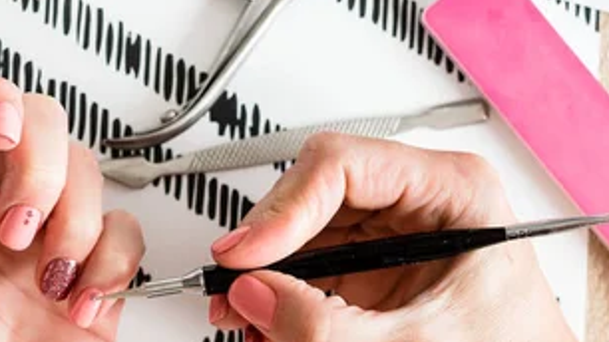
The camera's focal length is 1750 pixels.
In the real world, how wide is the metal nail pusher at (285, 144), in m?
~0.01 m
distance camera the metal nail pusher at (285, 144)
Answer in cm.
~55 cm
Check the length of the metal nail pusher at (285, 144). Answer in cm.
~12 cm
